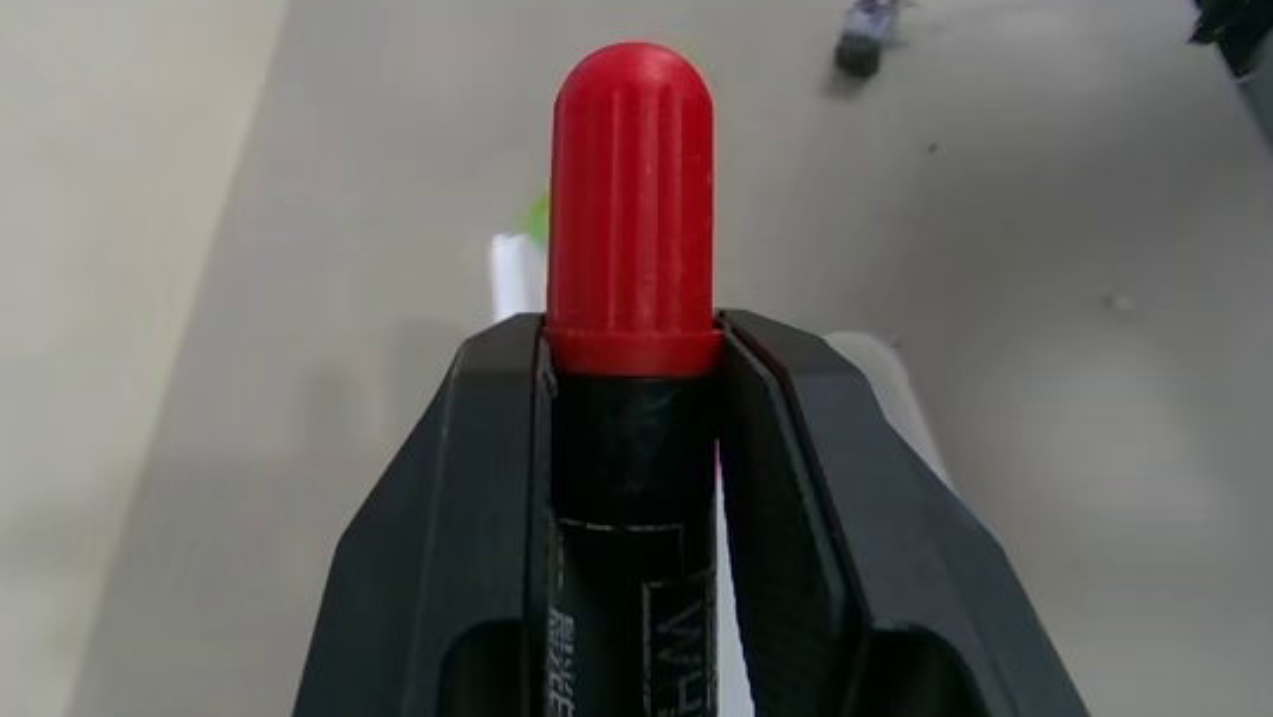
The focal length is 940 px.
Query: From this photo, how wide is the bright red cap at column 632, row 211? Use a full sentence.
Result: The real width of the bright red cap at column 632, row 211 is roughly 1.7 cm.
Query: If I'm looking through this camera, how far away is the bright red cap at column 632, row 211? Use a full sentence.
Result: The z-distance from the camera to the bright red cap at column 632, row 211 is 9.2 cm.
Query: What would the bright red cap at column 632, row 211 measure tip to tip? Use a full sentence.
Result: The estimated length of the bright red cap at column 632, row 211 is 3.4 cm.
